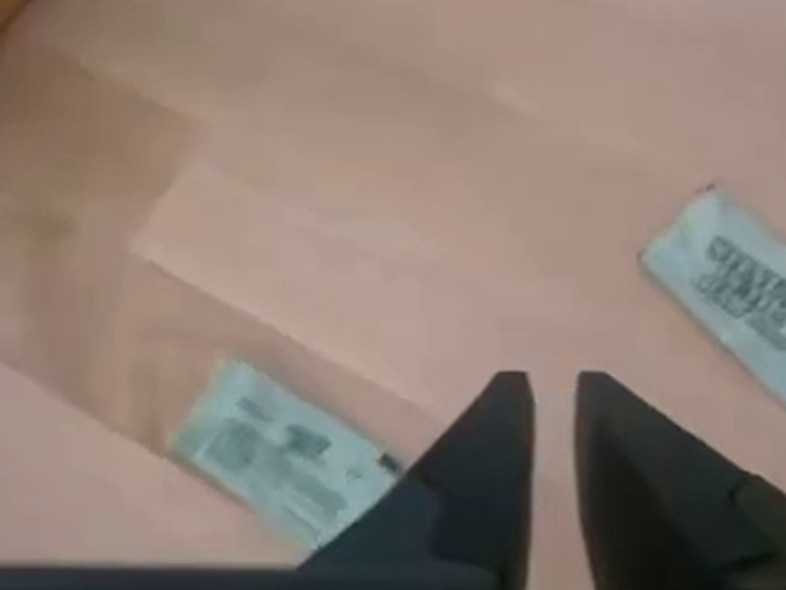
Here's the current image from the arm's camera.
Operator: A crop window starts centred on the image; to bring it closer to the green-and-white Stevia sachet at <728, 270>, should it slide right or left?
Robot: right
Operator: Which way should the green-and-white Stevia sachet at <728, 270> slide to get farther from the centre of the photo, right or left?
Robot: right
